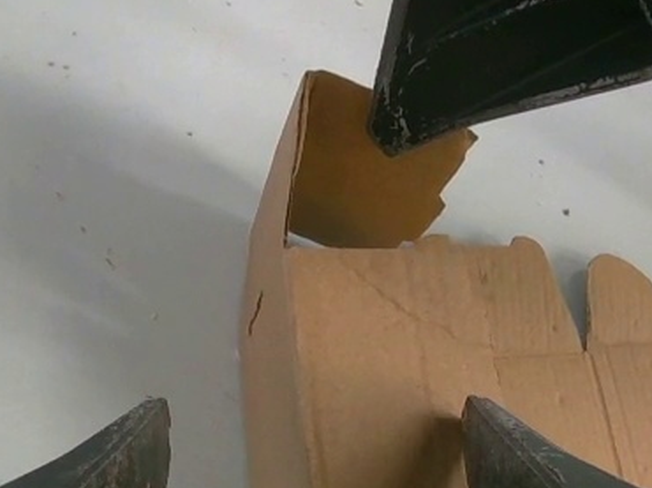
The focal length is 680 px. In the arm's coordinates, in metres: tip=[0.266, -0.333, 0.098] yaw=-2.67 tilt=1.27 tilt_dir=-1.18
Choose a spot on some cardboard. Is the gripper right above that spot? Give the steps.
Cardboard: at (374, 332)
Where the gripper would land: (314, 401)
Offset right in the picture ≈ 0.014 m
Offset up in the picture ≈ 0.016 m
Picture right, in the arm's axes = (cos(yaw), sin(yaw)) = (cos(-2.67), sin(-2.67)) = (-0.891, -0.454)
Picture up, in the arm's axes = (-sin(yaw), cos(yaw)) = (0.454, -0.891)
Move = offset right × picture right + offset up × picture up = 0.014 × (-0.891, -0.454) + 0.016 × (0.454, -0.891) = (-0.005, -0.021) m
Target = tip + move = (0.266, -0.333) + (-0.005, -0.021) = (0.261, -0.354) m
Length of the move = √((-0.005)² + (-0.021)²) = 0.022 m
Lined up (within 0.02 m)? 0.022 ≥ 0.02, so no
